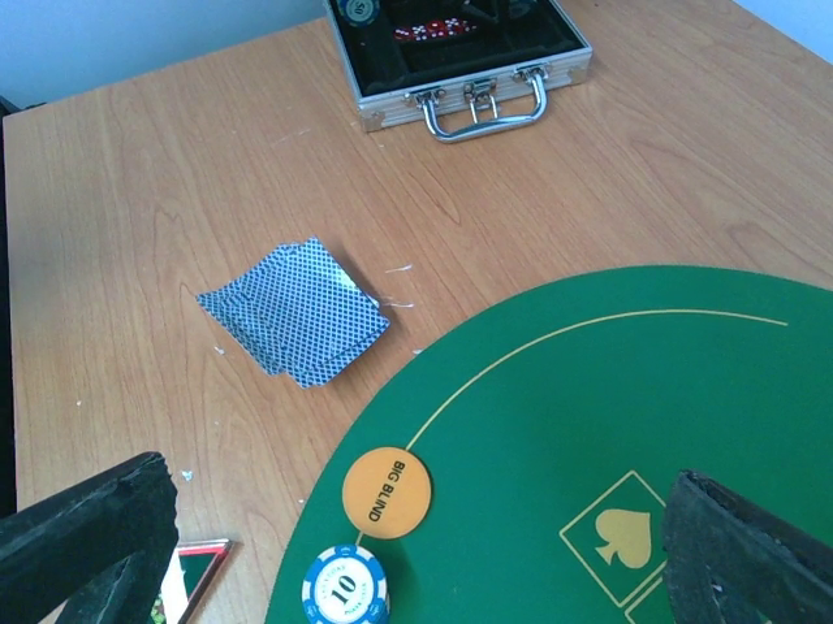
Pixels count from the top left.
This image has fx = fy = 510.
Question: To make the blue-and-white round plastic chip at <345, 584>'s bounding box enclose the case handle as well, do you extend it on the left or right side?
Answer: Right

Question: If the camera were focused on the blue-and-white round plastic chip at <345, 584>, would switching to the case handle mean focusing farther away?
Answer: Yes

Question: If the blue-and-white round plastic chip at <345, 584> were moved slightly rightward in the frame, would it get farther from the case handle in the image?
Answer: No

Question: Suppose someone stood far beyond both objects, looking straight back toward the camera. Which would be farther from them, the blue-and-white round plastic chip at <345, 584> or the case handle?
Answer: The blue-and-white round plastic chip

